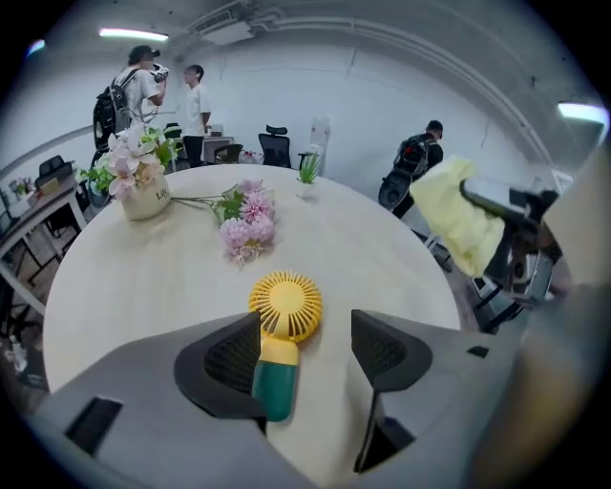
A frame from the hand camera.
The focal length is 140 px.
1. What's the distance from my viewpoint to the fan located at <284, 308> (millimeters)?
137 mm
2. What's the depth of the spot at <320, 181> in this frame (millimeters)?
648 mm
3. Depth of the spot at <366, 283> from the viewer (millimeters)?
240 mm
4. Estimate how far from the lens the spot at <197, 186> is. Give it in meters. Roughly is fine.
0.38 m
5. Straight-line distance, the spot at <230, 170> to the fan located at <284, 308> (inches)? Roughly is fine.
25 in
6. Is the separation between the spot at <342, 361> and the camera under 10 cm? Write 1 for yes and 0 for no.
0
